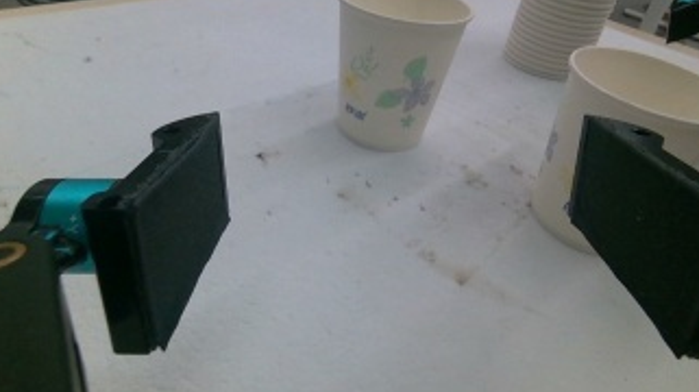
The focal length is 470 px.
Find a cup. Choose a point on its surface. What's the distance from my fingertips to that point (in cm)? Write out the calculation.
Where the fingertips would meet: at (397, 168), depth ≈ 11.4 cm
Cup: at (386, 22), depth ≈ 22.5 cm
Forward = object depth − fingertip depth = 22.5 − 11.4 = 11.1 cm
Right of the fingertips ≈ 0.4 cm
Down from the fingertips ≈ -6.2 cm
Straight-line distance = √(forward² + right² + down²) = √(11.1² + 0.4² + (-6.2)²) = 12.7 cm
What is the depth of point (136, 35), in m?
0.354
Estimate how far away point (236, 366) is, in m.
0.155
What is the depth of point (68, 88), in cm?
28.1
